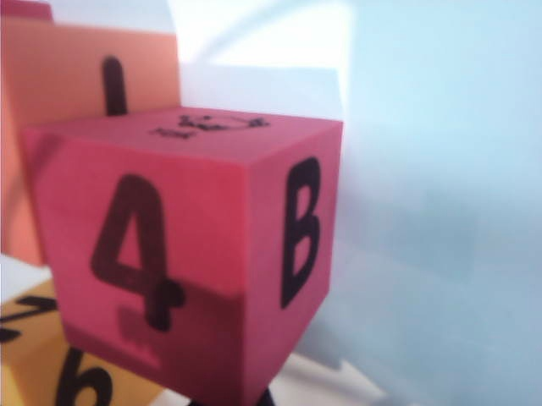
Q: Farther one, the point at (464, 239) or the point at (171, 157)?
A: the point at (464, 239)
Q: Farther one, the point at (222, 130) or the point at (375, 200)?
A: the point at (375, 200)
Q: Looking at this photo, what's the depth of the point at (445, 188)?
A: about 9.2 centimetres
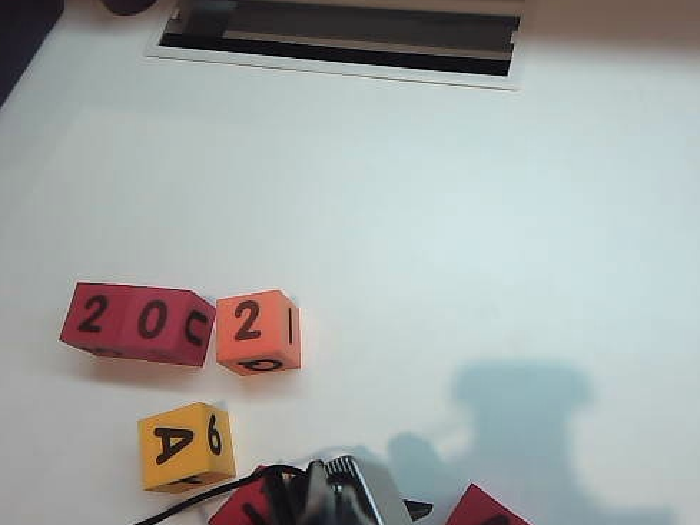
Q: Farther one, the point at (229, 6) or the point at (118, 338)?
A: the point at (229, 6)
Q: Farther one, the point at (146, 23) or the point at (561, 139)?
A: the point at (146, 23)
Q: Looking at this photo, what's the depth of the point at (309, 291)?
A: about 55.8 centimetres
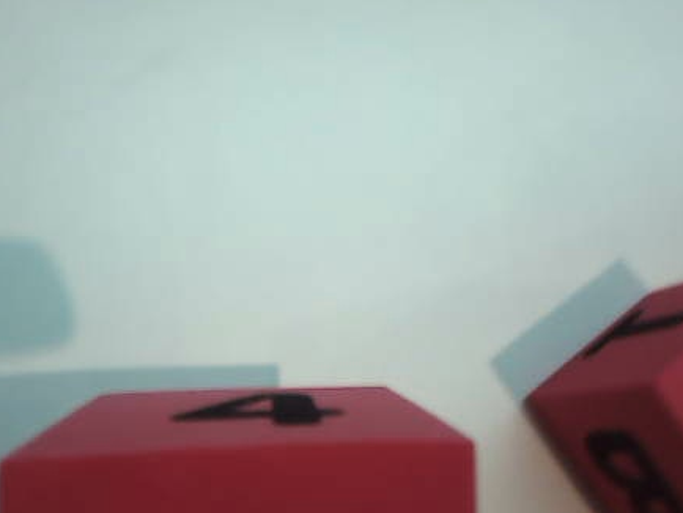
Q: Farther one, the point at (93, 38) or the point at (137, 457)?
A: the point at (93, 38)
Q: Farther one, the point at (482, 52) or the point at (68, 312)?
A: the point at (482, 52)
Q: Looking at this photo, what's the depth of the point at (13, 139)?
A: about 16.8 centimetres
